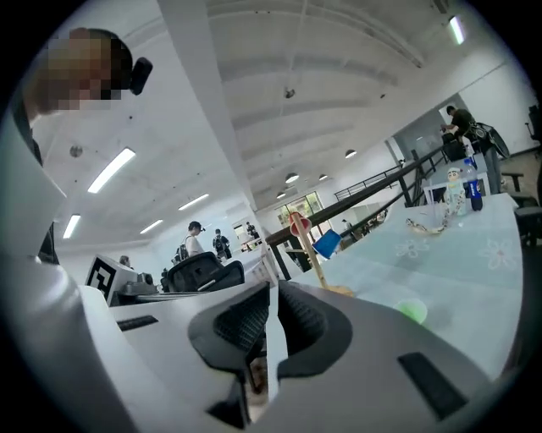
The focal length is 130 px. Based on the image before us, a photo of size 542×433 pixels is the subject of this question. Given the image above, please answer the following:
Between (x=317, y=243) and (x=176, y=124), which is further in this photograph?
(x=176, y=124)

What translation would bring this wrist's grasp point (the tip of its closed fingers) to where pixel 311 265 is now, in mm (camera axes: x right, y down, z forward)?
(271, 306, 770)

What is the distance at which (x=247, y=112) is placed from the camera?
2592 mm

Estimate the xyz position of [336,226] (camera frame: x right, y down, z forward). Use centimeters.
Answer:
(330.0, 50.5, 642.5)

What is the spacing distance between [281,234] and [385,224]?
2.439 feet

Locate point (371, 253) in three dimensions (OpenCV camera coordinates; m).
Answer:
(0.482, 0.183, 0.537)

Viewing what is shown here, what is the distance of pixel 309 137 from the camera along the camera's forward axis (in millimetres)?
4607

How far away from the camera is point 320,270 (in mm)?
386

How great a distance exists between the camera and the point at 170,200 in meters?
4.315

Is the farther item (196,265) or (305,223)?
(196,265)

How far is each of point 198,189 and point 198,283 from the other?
525.2cm

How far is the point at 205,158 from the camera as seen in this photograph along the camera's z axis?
3445mm

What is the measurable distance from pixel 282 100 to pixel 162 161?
3.502 m

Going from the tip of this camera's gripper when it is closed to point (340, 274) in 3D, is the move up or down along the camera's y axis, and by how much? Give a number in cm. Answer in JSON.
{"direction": "down", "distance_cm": 21.5}

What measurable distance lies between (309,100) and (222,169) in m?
3.675

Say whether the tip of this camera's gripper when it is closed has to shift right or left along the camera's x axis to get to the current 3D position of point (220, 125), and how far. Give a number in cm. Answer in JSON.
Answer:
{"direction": "left", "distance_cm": 55.0}

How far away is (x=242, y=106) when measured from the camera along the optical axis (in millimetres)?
2376

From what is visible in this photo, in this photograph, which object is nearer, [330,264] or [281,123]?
[330,264]

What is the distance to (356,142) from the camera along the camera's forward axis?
509.3 cm

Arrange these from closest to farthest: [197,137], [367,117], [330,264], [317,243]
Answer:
[317,243]
[330,264]
[197,137]
[367,117]

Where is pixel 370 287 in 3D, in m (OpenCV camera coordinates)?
(0.336, 0.248, 0.352)

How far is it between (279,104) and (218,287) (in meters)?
3.945

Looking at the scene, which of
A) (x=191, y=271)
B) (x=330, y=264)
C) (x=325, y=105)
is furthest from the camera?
(x=325, y=105)

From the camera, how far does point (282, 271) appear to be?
85.0 cm

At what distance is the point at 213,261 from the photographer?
2.245 feet

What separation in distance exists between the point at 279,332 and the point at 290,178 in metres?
4.631

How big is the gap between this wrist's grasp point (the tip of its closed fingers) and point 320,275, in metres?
0.348
